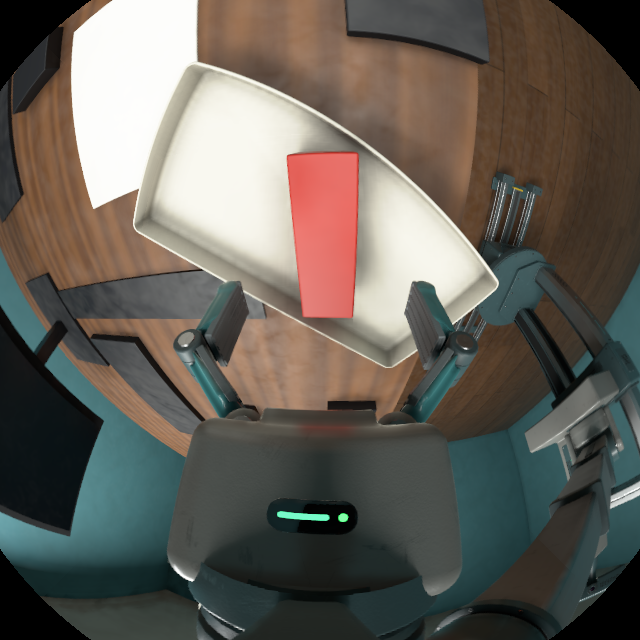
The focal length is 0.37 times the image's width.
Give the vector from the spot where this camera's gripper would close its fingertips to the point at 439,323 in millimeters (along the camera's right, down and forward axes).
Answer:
(51, 16, -37)

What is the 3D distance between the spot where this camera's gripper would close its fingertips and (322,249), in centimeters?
6.4

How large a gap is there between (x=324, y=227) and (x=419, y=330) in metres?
0.11

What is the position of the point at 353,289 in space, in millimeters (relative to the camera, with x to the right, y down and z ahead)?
(30, -27, 207)

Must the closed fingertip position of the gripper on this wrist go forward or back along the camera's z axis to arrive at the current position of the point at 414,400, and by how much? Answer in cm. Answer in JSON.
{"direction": "back", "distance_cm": 6.1}

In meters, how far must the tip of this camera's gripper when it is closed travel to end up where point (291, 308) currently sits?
0.13

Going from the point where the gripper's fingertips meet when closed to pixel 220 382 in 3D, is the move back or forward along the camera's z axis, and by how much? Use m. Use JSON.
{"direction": "back", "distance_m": 0.056}

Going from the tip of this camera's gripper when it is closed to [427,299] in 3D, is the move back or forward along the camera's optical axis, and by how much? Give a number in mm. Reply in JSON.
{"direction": "back", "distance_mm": 25}

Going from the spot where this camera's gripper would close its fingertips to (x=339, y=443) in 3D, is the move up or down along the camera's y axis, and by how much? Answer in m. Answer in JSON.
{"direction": "down", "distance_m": 0.043}

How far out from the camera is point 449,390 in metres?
1.83

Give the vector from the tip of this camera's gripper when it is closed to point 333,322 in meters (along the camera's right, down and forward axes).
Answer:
(0.013, 0.017, 0.156)

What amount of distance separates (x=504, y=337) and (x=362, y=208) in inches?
69.45

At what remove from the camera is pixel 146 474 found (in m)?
1.85

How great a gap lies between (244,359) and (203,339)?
301 mm

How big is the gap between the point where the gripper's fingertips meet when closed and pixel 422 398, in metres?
0.08

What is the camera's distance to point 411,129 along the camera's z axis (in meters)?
0.15

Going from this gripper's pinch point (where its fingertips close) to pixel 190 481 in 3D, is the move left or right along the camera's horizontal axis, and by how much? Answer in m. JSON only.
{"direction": "left", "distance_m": 0.034}

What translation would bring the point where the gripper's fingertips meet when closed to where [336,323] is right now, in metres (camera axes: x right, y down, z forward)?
(0.017, 0.018, 0.158)

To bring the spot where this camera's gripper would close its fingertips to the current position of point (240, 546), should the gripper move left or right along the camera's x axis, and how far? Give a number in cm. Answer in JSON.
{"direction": "left", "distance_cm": 2.0}

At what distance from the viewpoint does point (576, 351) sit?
148.0 cm
